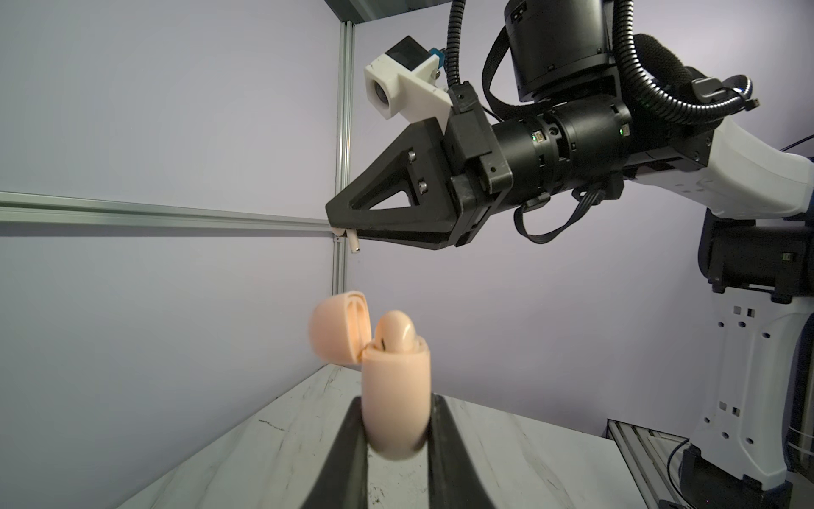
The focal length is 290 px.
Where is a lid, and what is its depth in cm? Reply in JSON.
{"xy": [340, 317], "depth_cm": 8.6}
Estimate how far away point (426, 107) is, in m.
0.209
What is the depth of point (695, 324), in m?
0.594
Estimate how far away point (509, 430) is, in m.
0.603
